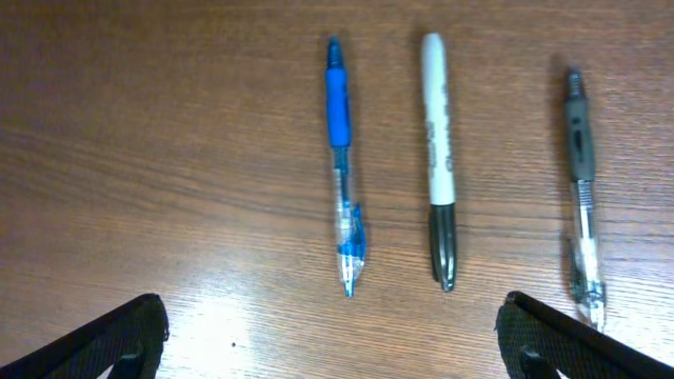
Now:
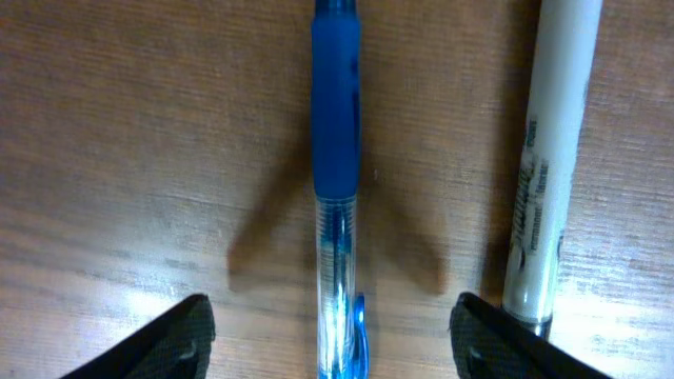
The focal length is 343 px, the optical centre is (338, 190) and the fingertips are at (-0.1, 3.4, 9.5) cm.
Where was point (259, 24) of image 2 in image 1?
[305, 77]
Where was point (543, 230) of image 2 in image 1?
[437, 155]
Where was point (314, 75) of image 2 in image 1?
[327, 93]
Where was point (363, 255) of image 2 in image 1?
[358, 180]
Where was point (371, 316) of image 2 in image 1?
[365, 217]
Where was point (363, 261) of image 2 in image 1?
[358, 185]
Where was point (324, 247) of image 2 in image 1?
[335, 172]
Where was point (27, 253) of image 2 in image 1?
[195, 191]
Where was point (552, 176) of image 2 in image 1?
[436, 129]
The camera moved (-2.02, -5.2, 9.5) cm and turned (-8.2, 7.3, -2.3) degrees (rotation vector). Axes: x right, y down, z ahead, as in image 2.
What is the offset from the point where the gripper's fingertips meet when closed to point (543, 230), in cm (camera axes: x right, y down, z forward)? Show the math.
Match in image 1: (437, 155)
Lens distortion: small
Corrected for the turn = (437, 155) rotated by (8.2, -7.3, 2.3) degrees = (395, 109)
Parallax in x = 395 − 543 = -148 px
Pixels from centre = 395 − 338 = 57 px
Depth = (focal length × move right − pixels from centre × move ahead) ÷ parallax = (343 × (-2.02) − 57 × 9.5) ÷ (-148) = (-692.86 − 541.5) ÷ (-148) = -1234.36 ÷ (-148) = 8.3 cm
Right of the camera = (x − centre x) × depth ÷ focal length = (543 − 338) × 8.3 ÷ 343 = 5.0 cm
Down from the camera = (y − centre y) × depth ÷ focal length = (230 − 190) × 8.3 ÷ 343 = 1.0 cm
Offset = (right, down, depth) − fingertips = (5.0, 1.0, 8.3) − (-0.1, 3.4, 9.5) = (5.1, -2.4, -1.2) cm
Between the fingers? no
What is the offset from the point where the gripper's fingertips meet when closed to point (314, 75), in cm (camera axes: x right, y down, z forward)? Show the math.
Match in image 1: (327, 93)
Lens distortion: small
Corrected for the turn = (327, 93) rotated by (8.2, -7.3, 2.3) degrees = (286, 34)
Parallax in y = 34 − 75 = -41 px
Pixels from centre = 34 − 190 = -156 px
Depth = (focal length × move down − pixels from centre × move ahead) ÷ parallax = (343 × (-5.2) − (-156) × 9.5) ÷ (-41) = (-1783.6 − (-1482)) ÷ (-41) = -301.6 ÷ (-41) = 7.4 cm
Right of the camera = (x − centre x) × depth ÷ focal length = (314 − 338) × 7.4 ÷ 343 = -0.5 cm
Down from the camera = (y − centre y) × depth ÷ focal length = (75 − 190) × 7.4 ÷ 343 = -2.5 cm
Offset = (right, down, depth) − fingertips = (-0.5, -2.5, 7.4) − (-0.1, 3.4, 9.5) = (-0.4, -5.9, -2.1) cm
Between the fingers? no
